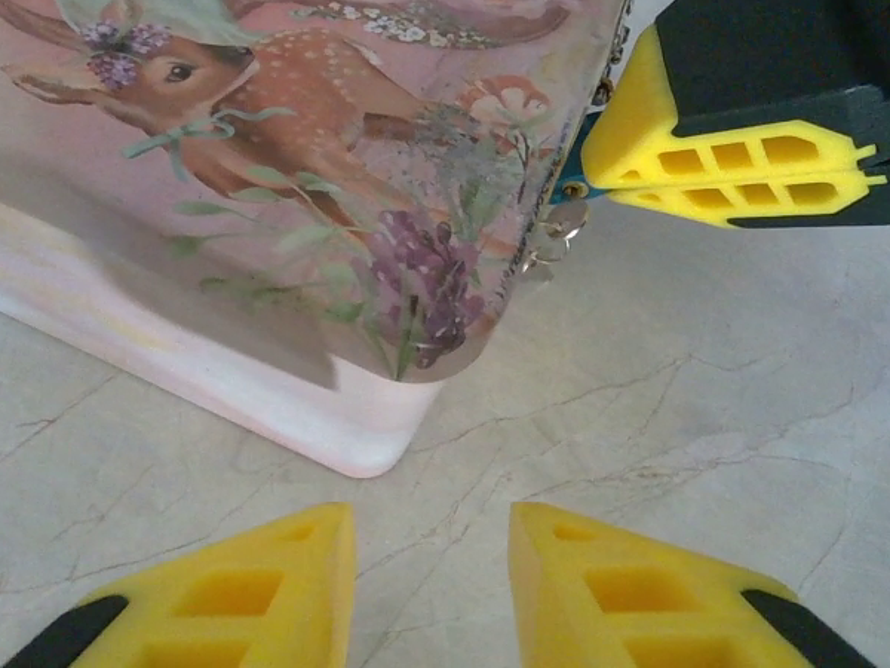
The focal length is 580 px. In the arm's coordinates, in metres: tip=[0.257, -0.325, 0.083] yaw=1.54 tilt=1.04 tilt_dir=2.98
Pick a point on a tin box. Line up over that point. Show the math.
Tin box: at (258, 178)
Where the gripper would land: (374, 588)
Offset right in the picture ≈ -0.035 m
Offset up in the picture ≈ 0.054 m
Picture right, in the arm's axes = (cos(yaw), sin(yaw)) = (cos(1.54), sin(1.54)) = (0.031, 1.000)
Picture up, in the arm's axes = (-sin(yaw), cos(yaw)) = (-1.000, 0.031)
Move = offset right * picture right + offset up * picture up = -0.035 * (0.031, 1.000) + 0.054 * (-1.000, 0.031) = (-0.055, -0.033) m
Target = tip + move = (0.257, -0.325) + (-0.055, -0.033) = (0.202, -0.358) m
Length of the move = sqrt((-0.055)^2 + (-0.033)^2) = 0.064 m
Lined up before moving (within 0.02 m)? 0.064 >= 0.02, so no
